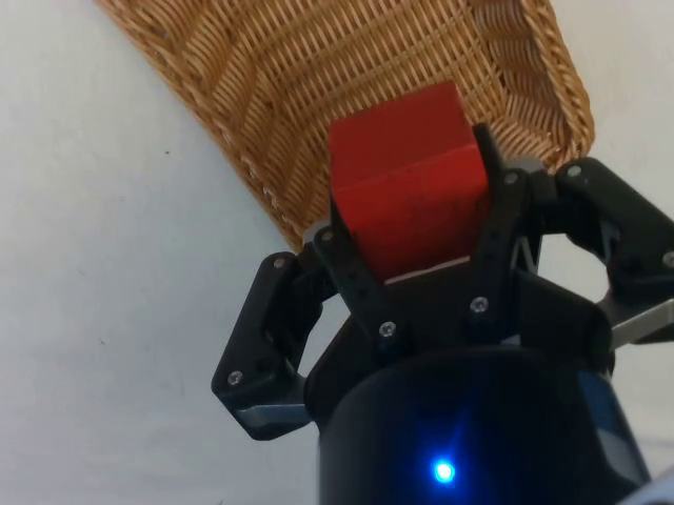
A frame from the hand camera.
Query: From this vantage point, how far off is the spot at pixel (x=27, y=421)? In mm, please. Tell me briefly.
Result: It's roughly 562 millimetres from the lens.
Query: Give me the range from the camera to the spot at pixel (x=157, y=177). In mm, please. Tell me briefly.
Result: 434 millimetres from the camera.
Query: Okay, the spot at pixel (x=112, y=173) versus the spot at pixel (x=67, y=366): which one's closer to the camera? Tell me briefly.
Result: Closer: the spot at pixel (x=112, y=173)
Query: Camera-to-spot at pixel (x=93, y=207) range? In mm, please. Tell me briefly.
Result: About 443 millimetres from the camera.
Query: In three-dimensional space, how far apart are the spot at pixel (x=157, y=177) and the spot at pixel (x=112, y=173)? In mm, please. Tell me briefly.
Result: Estimated: 29 millimetres.
